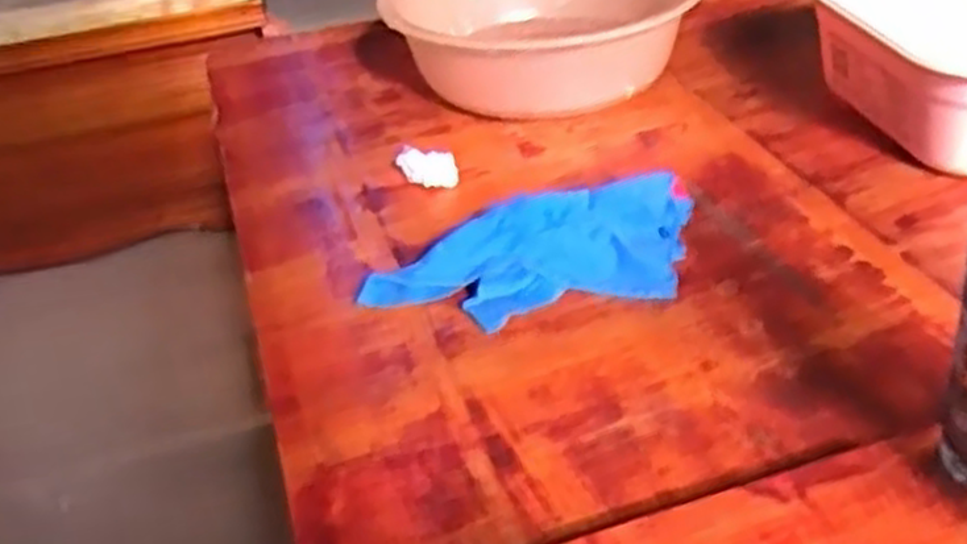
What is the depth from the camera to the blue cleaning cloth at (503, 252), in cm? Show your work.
Opposite edges: (357, 292), (681, 232)
True span across the line of sight ≈ 25.0 cm
Span in the image = √((681 − 357)² + (292 − 232)²) = 330 px
Focal length ≈ 1000 px
Depth = focal length × true span ÷ span in the image = 1000 × 25.0 ÷ 330 = 75.8 cm
